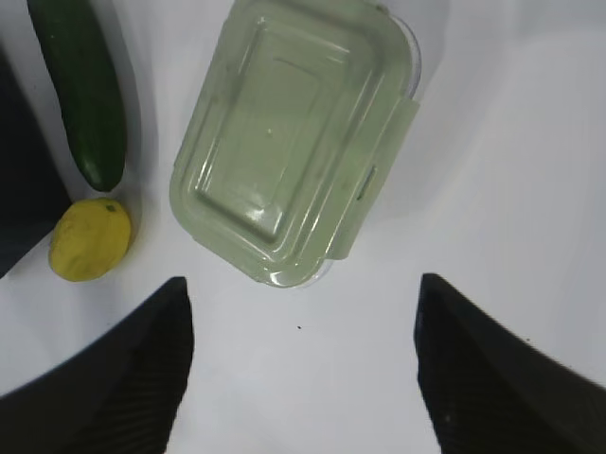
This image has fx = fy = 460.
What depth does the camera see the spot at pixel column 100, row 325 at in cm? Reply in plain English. Somewhere near 37.1cm.
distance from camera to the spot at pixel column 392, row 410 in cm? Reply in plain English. That's 26.9cm.
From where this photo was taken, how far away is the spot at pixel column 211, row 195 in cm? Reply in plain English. Looks like 24.0cm.
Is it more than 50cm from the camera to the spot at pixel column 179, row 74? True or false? False
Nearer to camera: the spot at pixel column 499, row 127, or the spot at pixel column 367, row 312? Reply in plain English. The spot at pixel column 499, row 127 is closest.
